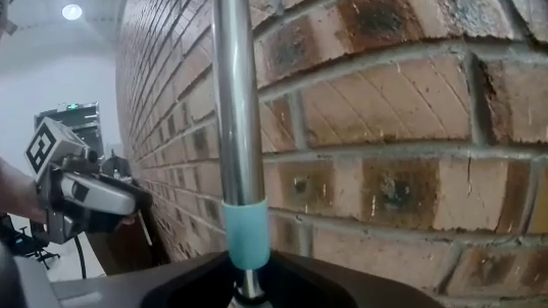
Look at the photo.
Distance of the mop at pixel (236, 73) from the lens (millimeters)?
That's 67 millimeters.

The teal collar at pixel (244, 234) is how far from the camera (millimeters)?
Looks like 81 millimeters.

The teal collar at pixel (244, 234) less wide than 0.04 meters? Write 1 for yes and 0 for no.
1

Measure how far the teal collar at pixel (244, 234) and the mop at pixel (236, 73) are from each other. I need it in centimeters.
About 8.3 centimeters.

